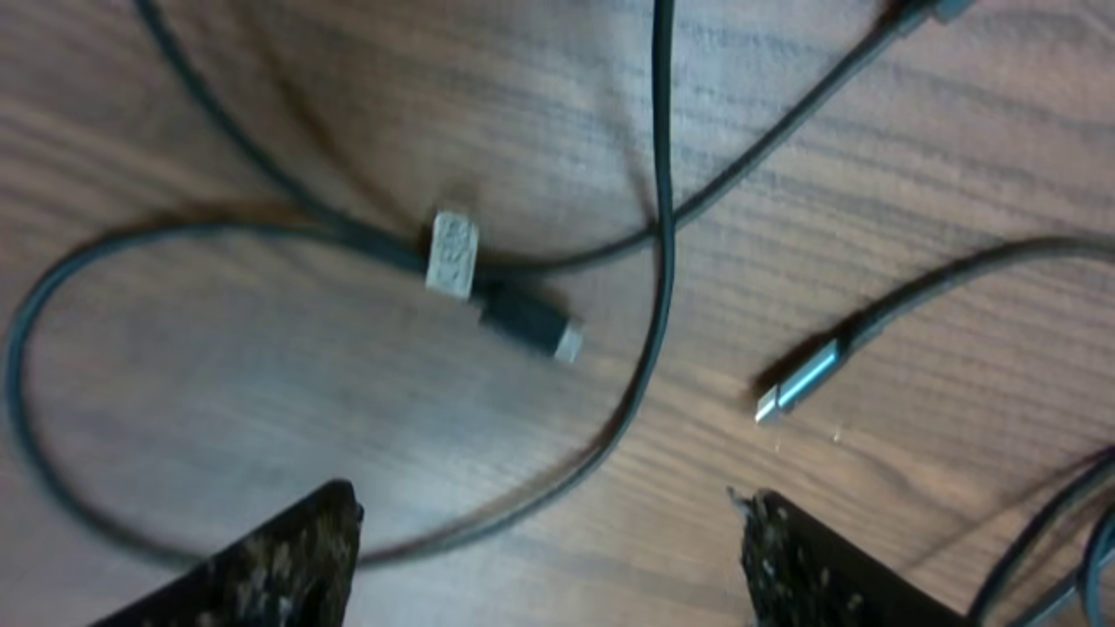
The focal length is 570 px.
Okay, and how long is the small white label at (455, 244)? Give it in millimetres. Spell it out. nineteen millimetres
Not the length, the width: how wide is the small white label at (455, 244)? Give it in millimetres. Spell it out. ten millimetres
